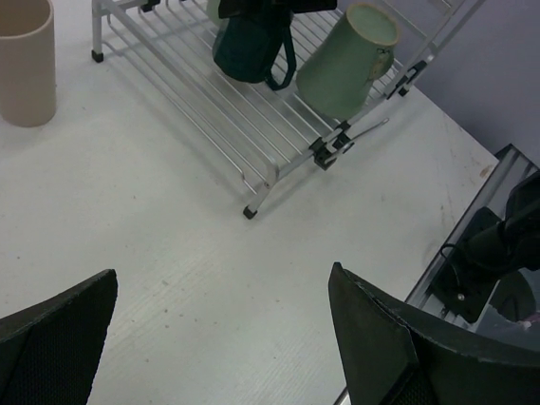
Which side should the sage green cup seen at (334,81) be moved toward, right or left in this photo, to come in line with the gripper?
left

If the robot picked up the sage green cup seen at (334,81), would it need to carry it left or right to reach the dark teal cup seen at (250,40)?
left

